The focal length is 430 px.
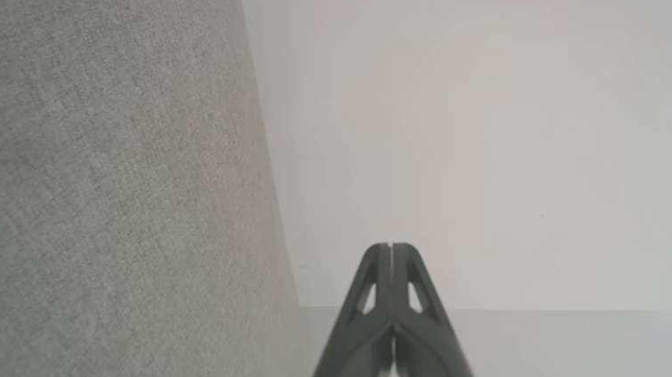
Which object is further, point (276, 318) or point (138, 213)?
point (276, 318)

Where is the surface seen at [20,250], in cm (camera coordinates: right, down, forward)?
(-10.9, 2.2, 16.3)

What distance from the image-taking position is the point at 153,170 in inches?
9.23

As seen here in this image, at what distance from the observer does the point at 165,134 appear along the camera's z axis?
0.801 feet

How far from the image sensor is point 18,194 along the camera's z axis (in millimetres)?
162

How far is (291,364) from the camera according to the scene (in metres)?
0.448

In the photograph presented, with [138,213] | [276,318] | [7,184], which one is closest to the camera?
[7,184]

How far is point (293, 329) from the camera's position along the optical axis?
46.5 centimetres

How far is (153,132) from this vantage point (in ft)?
0.772

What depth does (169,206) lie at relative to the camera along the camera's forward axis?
24.7 cm

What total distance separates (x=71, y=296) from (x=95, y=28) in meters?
0.112

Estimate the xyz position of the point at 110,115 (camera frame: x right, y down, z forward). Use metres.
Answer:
(-0.099, -0.032, 0.205)

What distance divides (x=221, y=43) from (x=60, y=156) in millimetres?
168

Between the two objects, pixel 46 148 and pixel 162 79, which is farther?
pixel 162 79

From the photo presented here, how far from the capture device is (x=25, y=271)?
165 millimetres

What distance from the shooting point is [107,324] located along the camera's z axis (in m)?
0.202

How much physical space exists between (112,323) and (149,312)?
2.5 centimetres

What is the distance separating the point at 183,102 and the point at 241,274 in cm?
13.2

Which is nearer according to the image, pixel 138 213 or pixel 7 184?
pixel 7 184

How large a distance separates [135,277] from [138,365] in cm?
4.3

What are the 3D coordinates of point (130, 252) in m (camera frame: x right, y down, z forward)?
(-0.095, 0.030, 0.217)

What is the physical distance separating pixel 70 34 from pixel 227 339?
0.685ft

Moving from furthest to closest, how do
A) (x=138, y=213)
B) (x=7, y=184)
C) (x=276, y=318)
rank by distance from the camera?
(x=276, y=318) → (x=138, y=213) → (x=7, y=184)
